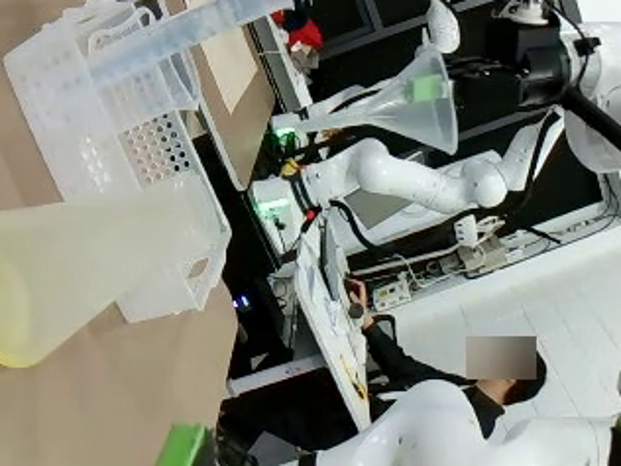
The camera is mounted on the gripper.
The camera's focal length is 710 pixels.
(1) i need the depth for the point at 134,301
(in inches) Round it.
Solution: 25 inches
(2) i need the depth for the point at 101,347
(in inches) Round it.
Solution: 23 inches
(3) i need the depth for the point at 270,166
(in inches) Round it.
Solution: 92 inches
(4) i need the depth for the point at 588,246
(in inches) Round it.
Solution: 188 inches
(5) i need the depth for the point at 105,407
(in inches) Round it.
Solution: 22 inches
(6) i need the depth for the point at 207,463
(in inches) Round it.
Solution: 6 inches
